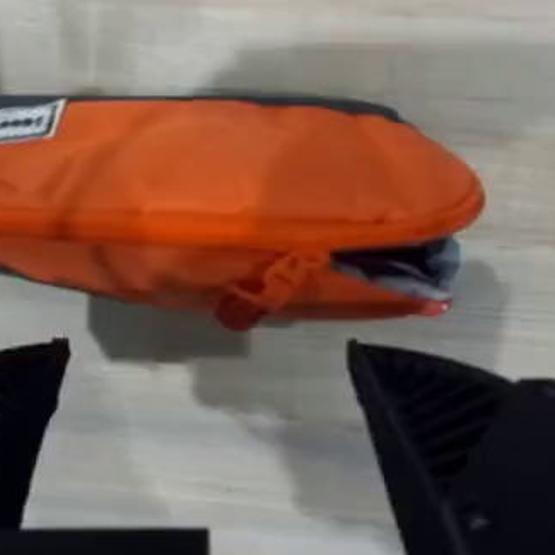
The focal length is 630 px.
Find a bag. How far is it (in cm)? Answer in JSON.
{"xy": [248, 207], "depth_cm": 19.2}
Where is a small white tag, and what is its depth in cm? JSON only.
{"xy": [9, 125], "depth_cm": 23.7}
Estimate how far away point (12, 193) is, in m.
0.201
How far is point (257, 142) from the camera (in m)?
0.210
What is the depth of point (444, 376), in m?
0.150
